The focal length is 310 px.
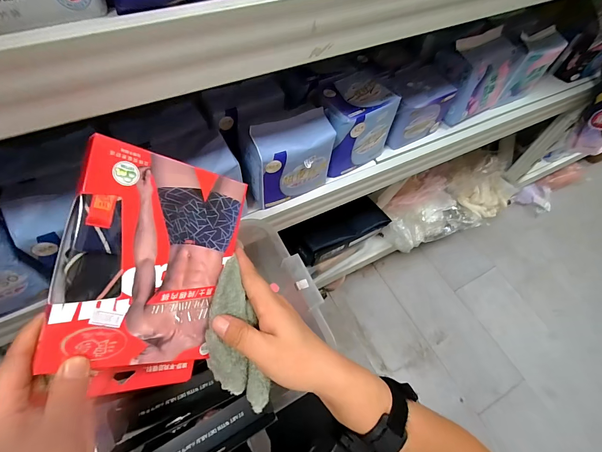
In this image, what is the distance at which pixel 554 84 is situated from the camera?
68.2cm

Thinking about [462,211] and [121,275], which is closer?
[121,275]

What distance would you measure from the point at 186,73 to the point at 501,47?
0.563m

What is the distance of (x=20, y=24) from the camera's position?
204mm

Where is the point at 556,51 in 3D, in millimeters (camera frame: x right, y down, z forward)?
(460, -314, 560)

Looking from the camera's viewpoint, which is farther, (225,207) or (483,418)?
(483,418)

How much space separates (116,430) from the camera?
314 mm

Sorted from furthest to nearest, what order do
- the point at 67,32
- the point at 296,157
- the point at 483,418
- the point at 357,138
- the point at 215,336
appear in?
the point at 483,418 > the point at 357,138 > the point at 296,157 > the point at 215,336 > the point at 67,32

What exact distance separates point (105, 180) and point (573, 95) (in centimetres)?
88.4

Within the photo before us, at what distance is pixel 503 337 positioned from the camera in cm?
101.4

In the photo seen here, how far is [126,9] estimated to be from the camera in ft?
0.740

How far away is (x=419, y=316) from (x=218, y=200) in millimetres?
947

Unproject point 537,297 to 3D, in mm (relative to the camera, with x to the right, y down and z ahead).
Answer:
(858, 260, 1133)

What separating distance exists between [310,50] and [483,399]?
3.413 feet

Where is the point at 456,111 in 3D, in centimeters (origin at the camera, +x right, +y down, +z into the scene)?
(29.1, -21.6, 58.6)

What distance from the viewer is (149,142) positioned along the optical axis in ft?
1.351

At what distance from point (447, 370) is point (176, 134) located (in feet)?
3.220

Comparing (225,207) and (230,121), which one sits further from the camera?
(230,121)

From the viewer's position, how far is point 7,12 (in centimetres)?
19.7

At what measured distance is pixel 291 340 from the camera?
0.265m

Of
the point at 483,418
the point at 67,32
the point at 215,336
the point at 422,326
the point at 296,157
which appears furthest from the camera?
the point at 422,326

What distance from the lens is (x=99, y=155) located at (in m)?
0.226

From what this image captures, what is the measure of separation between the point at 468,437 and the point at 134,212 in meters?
0.383
